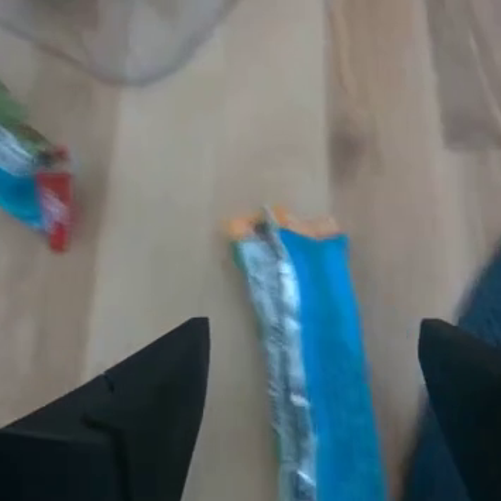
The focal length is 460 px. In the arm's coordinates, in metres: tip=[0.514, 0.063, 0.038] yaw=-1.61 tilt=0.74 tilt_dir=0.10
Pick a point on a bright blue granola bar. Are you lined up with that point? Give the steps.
Bright blue granola bar: pixel (311, 352)
Where the gripper would land, going straight down: (320, 355)
Gap right in the image ≈ -0.003 m
Gap up in the image ≈ 0.002 m
Image right, in the arm's axes = (cos(yaw), sin(yaw)) = (cos(-1.61), sin(-1.61)) = (-0.039, -0.999)
Image up, in the arm's axes = (-sin(yaw), cos(yaw)) = (0.999, -0.039)
Move = gap right × image right + gap up × image up = -0.003 × (-0.039, -0.999) + 0.002 × (0.999, -0.039) = (0.002, 0.003) m
New position = tip + move = (0.514, 0.063) + (0.002, 0.003) = (0.516, 0.066) m
Length of the move = √(0.002² + 0.003²) = 0.004 m
Lined up (within 0.02 m)? 0.004 < 0.02, so yes
